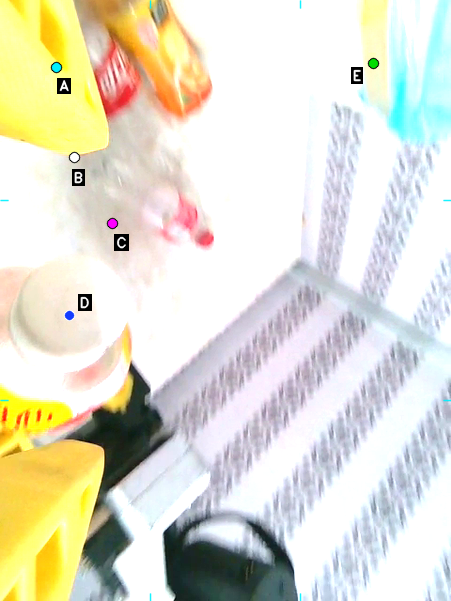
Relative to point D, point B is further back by 11.9 in.
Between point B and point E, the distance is 12.2 in.
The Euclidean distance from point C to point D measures 16.2 in.
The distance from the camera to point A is 2.6 in.
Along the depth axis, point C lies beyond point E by 10.1 in.
